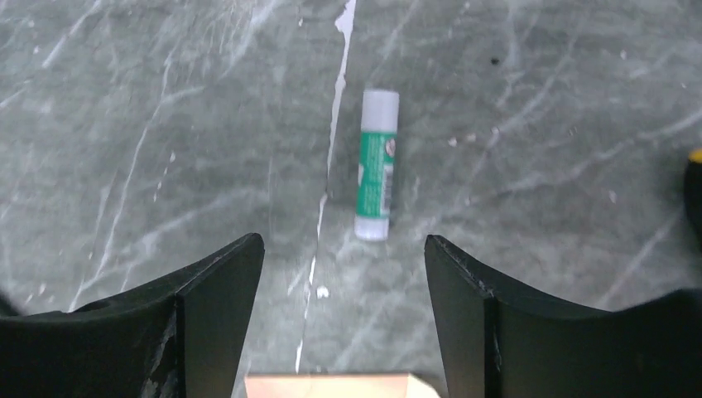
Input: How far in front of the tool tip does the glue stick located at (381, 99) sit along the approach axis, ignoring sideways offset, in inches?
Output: Around 3.2 in to go.
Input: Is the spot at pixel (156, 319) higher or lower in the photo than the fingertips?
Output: In the photo, the spot at pixel (156, 319) appears lower than the fingertips.
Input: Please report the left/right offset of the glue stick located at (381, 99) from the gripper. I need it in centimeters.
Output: That's 1.8 cm to the right.
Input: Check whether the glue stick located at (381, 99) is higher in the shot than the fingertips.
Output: Yes.
